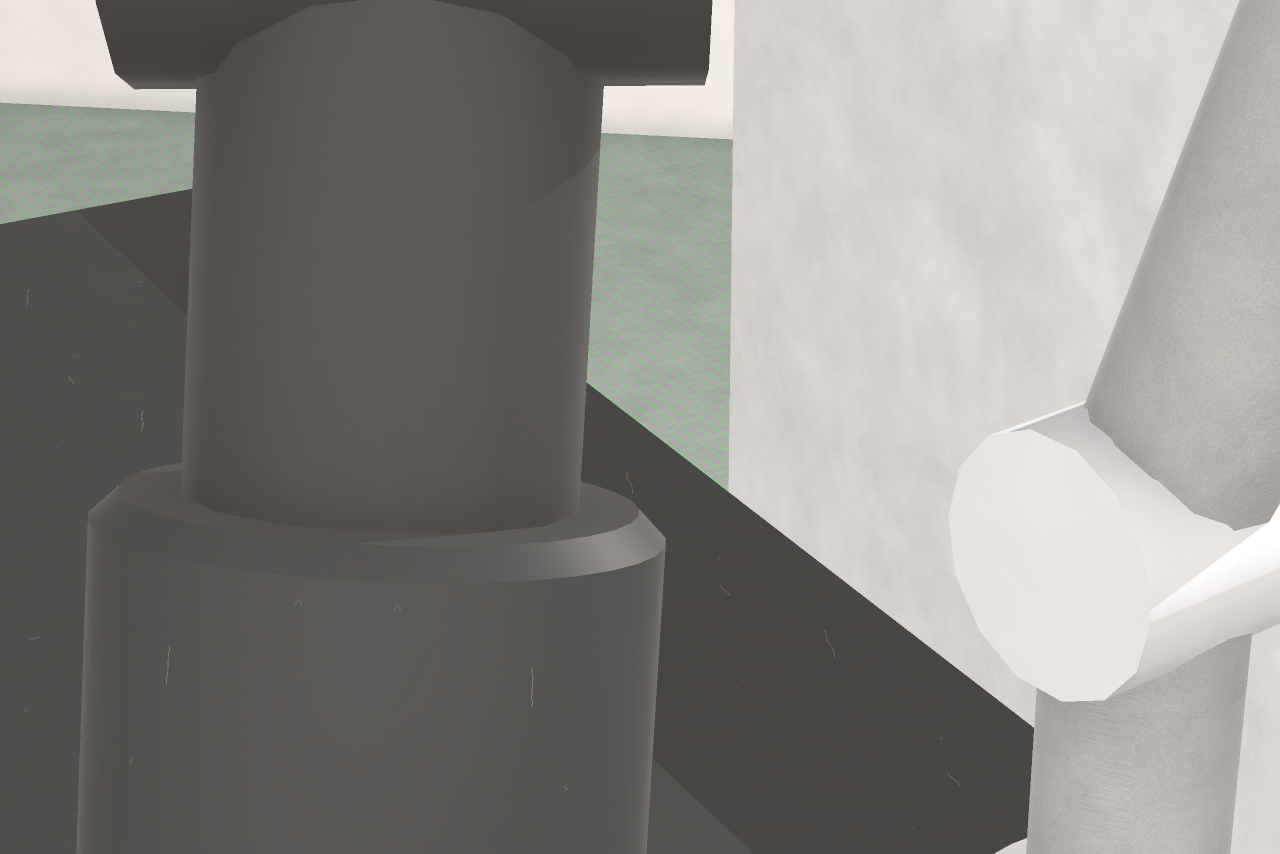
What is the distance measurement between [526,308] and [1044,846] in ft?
2.235

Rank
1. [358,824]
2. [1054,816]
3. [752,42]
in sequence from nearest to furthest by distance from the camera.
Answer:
[358,824] < [1054,816] < [752,42]

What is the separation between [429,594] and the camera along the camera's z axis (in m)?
0.282

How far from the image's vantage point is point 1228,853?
3.096ft

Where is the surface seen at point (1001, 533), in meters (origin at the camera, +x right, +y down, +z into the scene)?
(0.110, 0.032, 0.898)

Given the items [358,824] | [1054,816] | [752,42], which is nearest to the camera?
[358,824]

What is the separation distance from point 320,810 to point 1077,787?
0.665 meters

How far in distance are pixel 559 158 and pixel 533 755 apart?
0.059 meters

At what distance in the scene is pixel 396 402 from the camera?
288mm

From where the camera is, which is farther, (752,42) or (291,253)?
(752,42)

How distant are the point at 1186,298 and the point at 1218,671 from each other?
0.135 m

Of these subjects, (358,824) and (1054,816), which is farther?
(1054,816)

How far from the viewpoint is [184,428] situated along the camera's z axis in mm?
302

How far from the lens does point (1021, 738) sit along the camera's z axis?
1138mm

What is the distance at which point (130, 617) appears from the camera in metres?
0.292

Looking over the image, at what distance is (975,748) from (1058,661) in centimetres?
24.5

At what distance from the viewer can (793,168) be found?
1803 millimetres

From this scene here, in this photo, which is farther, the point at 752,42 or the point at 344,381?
the point at 752,42

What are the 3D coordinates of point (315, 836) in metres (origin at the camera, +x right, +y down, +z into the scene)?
(-0.031, 0.039, 0.285)

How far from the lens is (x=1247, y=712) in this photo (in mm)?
1512

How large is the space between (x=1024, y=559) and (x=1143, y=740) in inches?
2.72

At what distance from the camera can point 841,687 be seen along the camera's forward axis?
1.174m

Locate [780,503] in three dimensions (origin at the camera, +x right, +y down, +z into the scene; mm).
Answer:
(90, 49, 1907)
